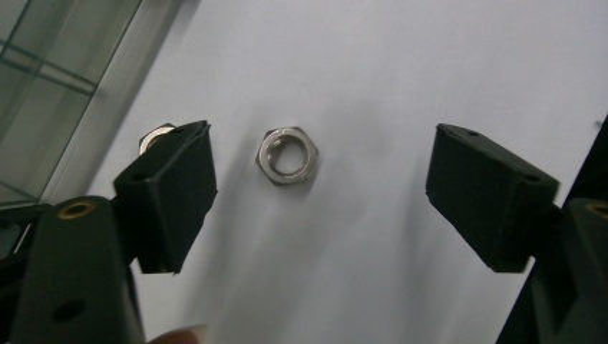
I want to know how far the spot at pixel (360, 204) is from the camera. Report lengths in centimetres. Number only. 12.6
What's the distance from my viewpoint to the spot at pixel (114, 66) in centimetres? Number only. 12.1
What's nearer the camera in this picture, the spot at pixel (450, 214) or the spot at pixel (432, 284)? spot at pixel (450, 214)
If you stretched a string from the spot at pixel (432, 284) straight to the spot at pixel (114, 66), how long would it be in centimetres? Number only. 15.4
nearer the camera? the spot at pixel (489, 188) or the spot at pixel (266, 280) spot at pixel (489, 188)
What distance is there between the spot at pixel (489, 188) and the spot at pixel (266, 280) in centimetres? Number only. 8.6
